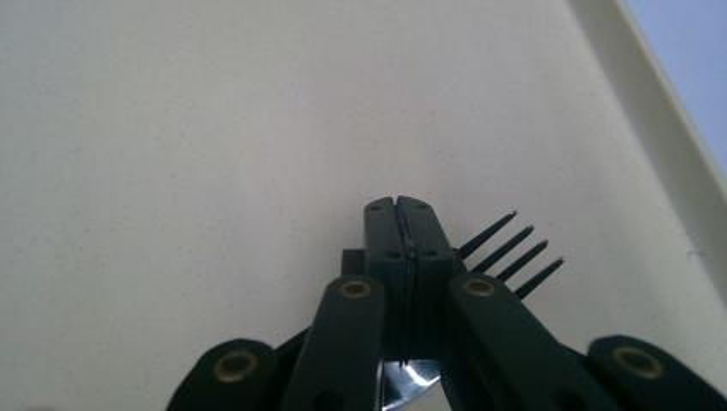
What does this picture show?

A black robot gripper with its jaws together is over a speckled off-white surface, with the tines of a fork and a shiny curved piece of metal showing from behind it.

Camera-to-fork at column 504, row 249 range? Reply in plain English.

Looks like 10.5 cm.

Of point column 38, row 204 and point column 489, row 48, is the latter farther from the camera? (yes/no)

yes

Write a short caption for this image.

A black gripper above a fork on a pale speckled surface.

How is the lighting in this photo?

The lighting is soft and rather dim, leaving the gripper quite dark.

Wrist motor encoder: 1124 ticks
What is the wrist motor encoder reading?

1124 ticks

